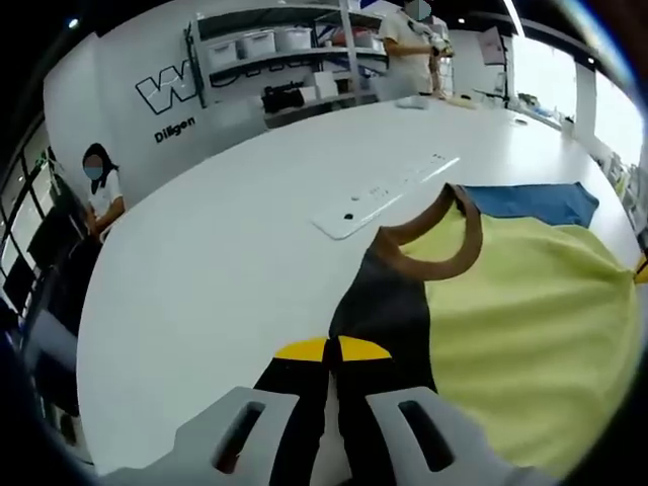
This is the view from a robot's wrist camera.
[request] quick check: the surface at (266, 223) or the surface at (430, 331) closer to cam? Answer in a sentence.
[reply] The surface at (430, 331) is nearer the lens.
[request] quick check: the surface at (379, 134) or the surface at (371, 174) closer to cam? Answer in a sentence.
[reply] The surface at (371, 174) is nearer the lens.
[request] quick check: the surface at (184, 126) or the surface at (206, 150) closer to cam? Answer in a sentence.
[reply] The surface at (206, 150) is nearer the lens.
